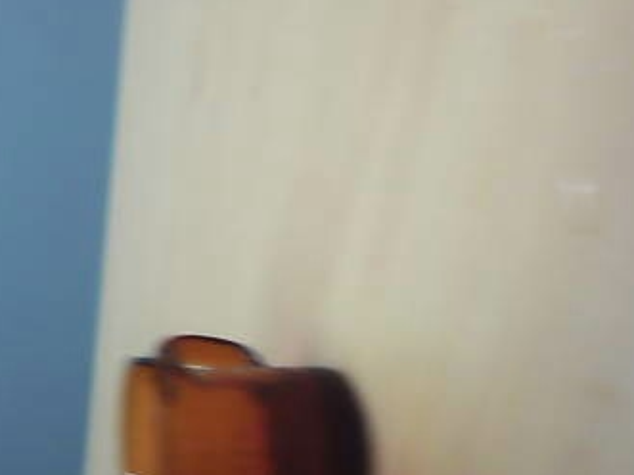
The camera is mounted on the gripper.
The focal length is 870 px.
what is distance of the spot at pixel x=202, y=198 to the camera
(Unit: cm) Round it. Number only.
40
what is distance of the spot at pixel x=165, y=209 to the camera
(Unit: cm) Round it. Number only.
47
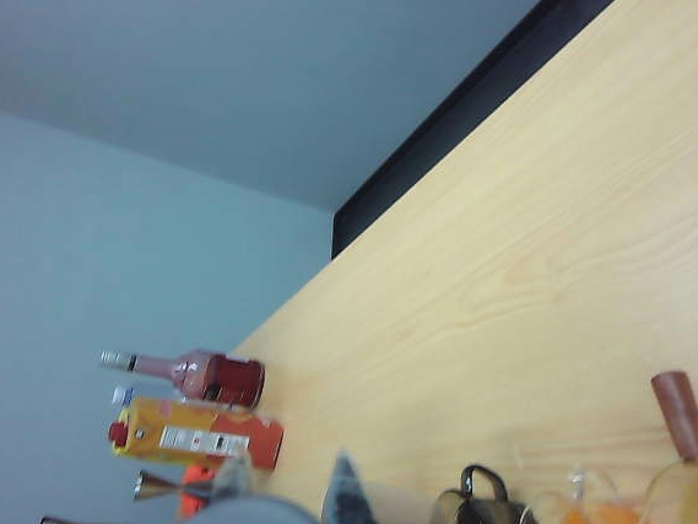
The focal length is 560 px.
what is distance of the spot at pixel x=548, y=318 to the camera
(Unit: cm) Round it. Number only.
45
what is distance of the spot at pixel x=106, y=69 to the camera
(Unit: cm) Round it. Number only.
201
